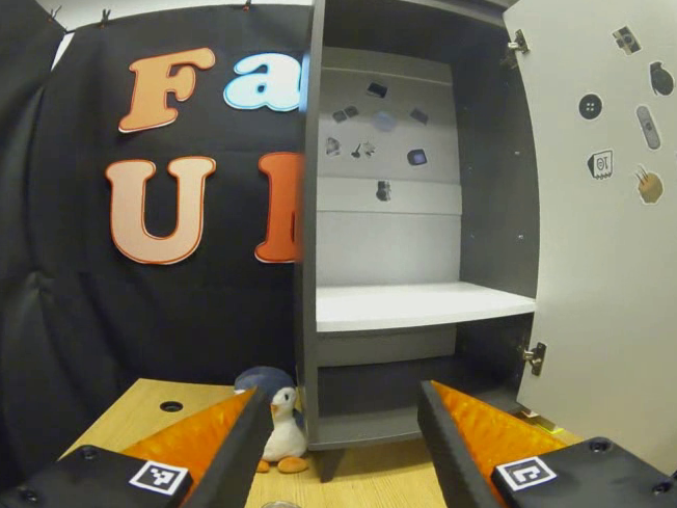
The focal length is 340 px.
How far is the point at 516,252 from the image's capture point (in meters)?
0.514

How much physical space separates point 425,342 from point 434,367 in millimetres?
74

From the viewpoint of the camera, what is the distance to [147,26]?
72.5 cm

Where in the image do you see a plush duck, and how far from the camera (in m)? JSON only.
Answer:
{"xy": [282, 432], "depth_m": 0.473}

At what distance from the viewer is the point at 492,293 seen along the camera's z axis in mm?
537

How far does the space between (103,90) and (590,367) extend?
4.447ft

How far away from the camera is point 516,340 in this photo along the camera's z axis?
0.491m

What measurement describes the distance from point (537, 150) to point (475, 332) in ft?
1.382

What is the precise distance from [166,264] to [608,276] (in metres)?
0.910

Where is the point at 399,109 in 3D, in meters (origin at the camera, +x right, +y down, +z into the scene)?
(0.139, -0.373, 0.683)

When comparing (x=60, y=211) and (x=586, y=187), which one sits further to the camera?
(x=60, y=211)

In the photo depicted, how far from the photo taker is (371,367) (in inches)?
25.88

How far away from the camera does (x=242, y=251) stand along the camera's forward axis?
808 millimetres

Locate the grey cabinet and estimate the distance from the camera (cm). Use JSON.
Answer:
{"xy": [404, 175], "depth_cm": 68.6}

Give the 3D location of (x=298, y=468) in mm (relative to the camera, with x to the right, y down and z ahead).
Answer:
(-70, 430, 470)

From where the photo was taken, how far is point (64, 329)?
2.260 feet

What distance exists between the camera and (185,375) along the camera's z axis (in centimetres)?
81.0

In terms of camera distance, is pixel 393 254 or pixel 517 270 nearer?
pixel 517 270

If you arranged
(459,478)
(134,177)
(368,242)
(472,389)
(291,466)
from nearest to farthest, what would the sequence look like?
(459,478)
(291,466)
(472,389)
(368,242)
(134,177)
